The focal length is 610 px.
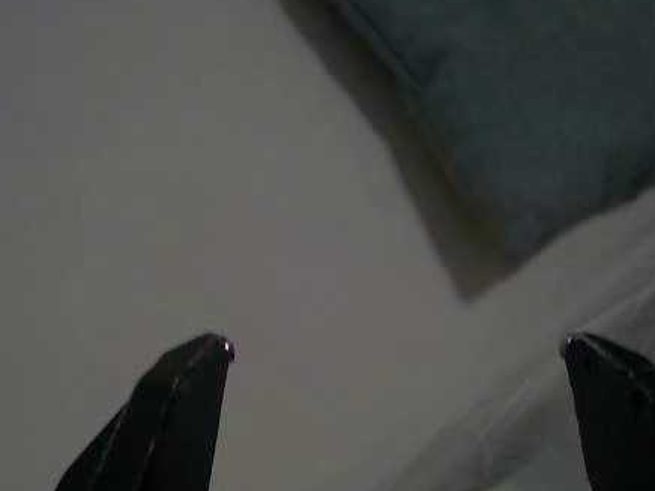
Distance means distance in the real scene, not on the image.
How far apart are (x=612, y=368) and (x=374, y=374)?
0.972 ft

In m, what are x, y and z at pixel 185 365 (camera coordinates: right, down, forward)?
(-0.022, 0.019, 0.095)

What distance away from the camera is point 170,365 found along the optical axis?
9.6 centimetres

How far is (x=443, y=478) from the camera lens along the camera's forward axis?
1.158ft

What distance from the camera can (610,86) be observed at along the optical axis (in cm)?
36.5

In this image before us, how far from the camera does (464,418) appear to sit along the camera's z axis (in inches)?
14.07

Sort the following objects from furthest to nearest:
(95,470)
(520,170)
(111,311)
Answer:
(111,311) > (520,170) > (95,470)

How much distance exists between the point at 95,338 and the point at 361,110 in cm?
27.2

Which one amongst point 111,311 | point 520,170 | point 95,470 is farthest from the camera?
point 111,311

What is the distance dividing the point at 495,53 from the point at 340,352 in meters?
0.214

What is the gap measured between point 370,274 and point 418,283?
3.4 centimetres

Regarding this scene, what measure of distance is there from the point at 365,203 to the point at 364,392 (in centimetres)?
15.0

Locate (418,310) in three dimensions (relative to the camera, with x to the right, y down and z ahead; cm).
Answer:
(6.1, 4.3, 40.6)

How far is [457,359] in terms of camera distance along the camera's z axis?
38.0 centimetres

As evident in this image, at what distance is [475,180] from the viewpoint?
36.0 cm

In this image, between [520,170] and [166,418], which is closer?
[166,418]

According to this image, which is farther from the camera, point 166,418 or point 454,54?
point 454,54

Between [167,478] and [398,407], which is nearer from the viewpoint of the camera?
[167,478]

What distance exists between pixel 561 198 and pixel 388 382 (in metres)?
0.150

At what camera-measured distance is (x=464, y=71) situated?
39.0 cm

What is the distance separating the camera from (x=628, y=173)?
1.186 ft

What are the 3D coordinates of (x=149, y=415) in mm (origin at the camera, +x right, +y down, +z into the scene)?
(-24, 23, 81)

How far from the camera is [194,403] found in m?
0.094
